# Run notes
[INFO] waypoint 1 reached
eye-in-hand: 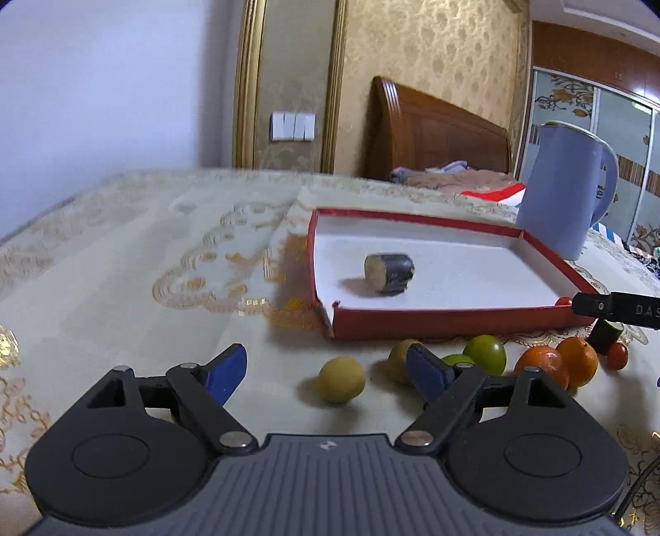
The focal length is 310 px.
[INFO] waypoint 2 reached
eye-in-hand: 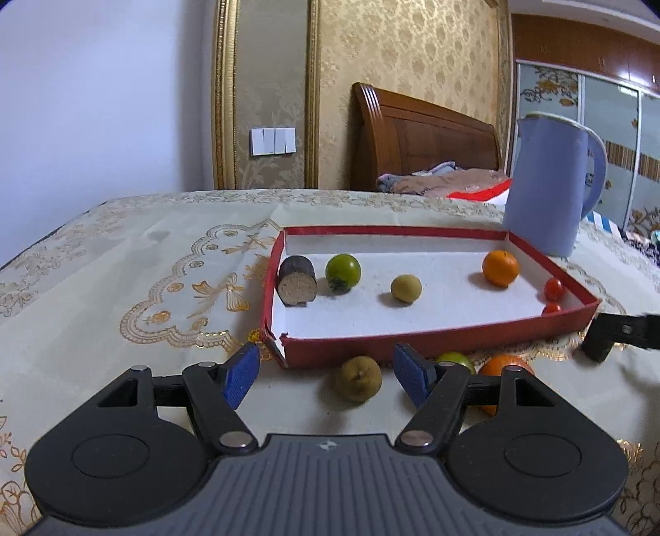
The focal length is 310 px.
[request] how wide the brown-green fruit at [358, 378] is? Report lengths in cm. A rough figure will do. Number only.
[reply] 3
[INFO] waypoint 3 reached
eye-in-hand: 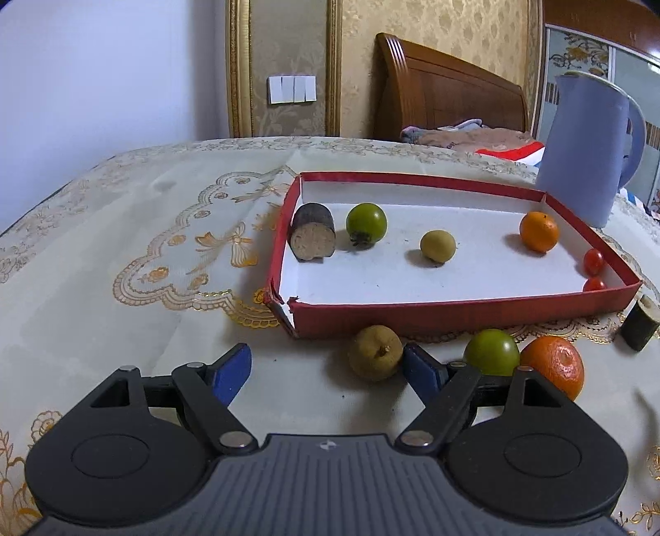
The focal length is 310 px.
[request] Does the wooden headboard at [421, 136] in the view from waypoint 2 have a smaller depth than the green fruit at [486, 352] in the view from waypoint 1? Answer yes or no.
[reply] No
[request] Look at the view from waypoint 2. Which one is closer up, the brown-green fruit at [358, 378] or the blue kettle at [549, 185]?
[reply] brown-green fruit
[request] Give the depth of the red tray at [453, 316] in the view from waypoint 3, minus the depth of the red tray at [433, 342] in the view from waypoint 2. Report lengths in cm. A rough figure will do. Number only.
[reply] -4
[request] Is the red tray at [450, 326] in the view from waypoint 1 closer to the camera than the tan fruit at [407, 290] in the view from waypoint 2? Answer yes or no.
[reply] Yes
